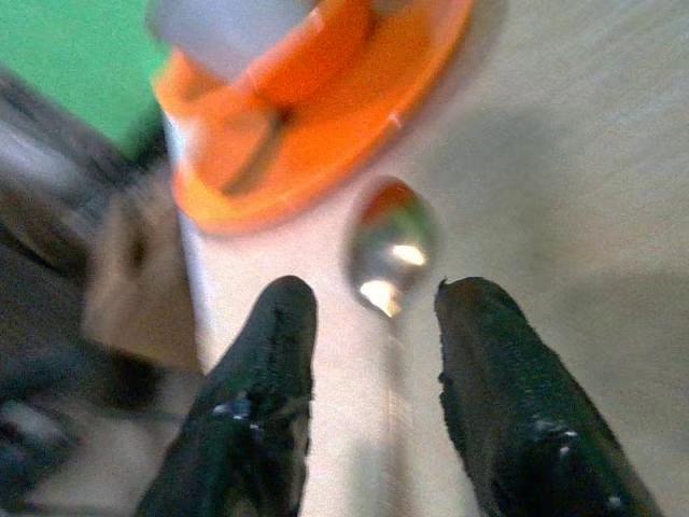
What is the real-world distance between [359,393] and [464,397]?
0.320 ft

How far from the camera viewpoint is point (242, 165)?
31.2 centimetres

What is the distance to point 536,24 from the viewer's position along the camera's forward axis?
0.19 meters

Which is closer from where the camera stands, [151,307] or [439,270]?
[439,270]

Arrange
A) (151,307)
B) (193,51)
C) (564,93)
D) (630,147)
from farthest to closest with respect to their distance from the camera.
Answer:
(151,307), (193,51), (564,93), (630,147)

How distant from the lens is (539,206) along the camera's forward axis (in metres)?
0.15

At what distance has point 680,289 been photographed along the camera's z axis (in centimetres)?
11.6

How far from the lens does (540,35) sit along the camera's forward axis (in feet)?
0.62

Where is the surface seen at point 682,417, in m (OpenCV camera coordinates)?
(0.081, 0.038, 0.103)

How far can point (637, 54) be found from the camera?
15.6cm

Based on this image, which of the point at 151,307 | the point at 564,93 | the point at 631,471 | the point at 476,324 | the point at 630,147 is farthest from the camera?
the point at 151,307

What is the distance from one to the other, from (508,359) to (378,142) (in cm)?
15.9

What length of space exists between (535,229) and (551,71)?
2.94 inches

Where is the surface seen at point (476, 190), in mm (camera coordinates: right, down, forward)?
(53, -27, 175)

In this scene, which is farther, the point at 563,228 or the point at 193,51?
the point at 193,51

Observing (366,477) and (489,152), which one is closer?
(366,477)

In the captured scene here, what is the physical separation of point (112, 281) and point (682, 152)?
3.033 feet

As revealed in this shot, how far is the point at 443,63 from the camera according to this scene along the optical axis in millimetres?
205

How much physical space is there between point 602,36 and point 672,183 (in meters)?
0.08

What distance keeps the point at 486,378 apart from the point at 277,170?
9.20 inches

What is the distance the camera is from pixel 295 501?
2.79 inches

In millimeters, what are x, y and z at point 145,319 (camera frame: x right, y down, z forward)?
(-392, 124, 851)

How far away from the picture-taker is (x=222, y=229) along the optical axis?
0.28m
